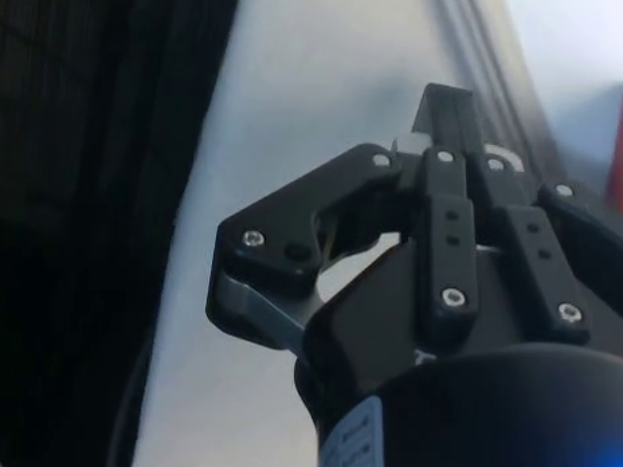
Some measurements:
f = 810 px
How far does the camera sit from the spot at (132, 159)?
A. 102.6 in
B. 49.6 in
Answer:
B. 49.6 in
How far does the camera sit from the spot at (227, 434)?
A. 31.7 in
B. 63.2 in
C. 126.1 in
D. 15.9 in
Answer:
D. 15.9 in
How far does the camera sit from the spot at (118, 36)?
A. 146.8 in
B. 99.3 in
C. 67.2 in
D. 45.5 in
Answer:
D. 45.5 in
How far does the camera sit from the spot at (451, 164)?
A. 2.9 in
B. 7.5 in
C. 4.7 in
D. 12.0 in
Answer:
B. 7.5 in
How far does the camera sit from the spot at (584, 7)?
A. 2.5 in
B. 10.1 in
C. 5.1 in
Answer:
B. 10.1 in
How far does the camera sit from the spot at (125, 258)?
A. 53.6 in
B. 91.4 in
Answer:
A. 53.6 in
